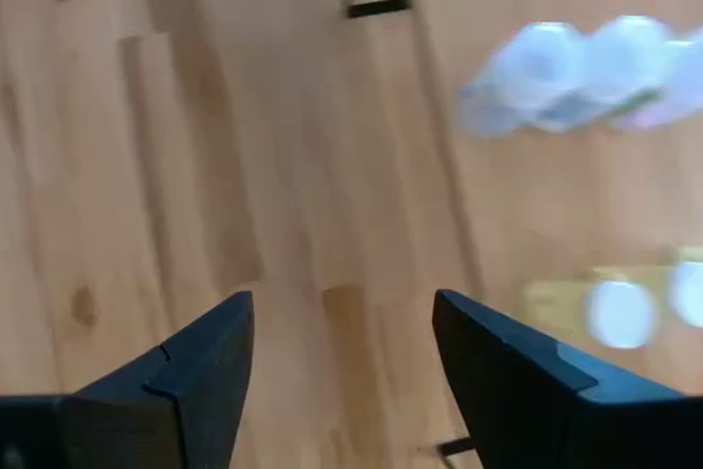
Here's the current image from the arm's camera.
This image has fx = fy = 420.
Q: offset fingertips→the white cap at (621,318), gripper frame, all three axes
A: 10.4 inches right, 5.6 inches down, 8.9 inches forward.
